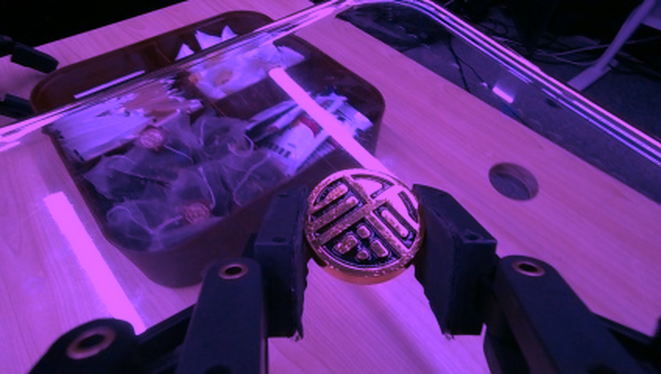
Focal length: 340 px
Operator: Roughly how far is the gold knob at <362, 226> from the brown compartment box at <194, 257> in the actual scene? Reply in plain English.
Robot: Approximately 18.8 cm.
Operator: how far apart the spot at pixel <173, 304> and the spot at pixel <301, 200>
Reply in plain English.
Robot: They're about 21.7 cm apart.
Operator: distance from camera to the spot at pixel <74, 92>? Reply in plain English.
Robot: That's 33.4 cm.
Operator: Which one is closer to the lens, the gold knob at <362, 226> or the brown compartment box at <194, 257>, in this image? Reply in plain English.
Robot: The closer one is the gold knob.
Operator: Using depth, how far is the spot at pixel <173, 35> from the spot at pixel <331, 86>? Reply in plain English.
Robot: It's about 18.9 cm.
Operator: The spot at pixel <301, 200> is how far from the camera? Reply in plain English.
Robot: About 9.3 cm from the camera.
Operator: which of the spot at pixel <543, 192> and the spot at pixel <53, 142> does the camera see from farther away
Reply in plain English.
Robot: The spot at pixel <543, 192> is farther.
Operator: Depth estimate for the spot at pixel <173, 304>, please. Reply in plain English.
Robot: It's 25.7 cm away.
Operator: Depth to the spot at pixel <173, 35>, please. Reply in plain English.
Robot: Roughly 37.9 cm.
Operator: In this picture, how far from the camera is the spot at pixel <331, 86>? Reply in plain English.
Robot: Depth: 36.3 cm.
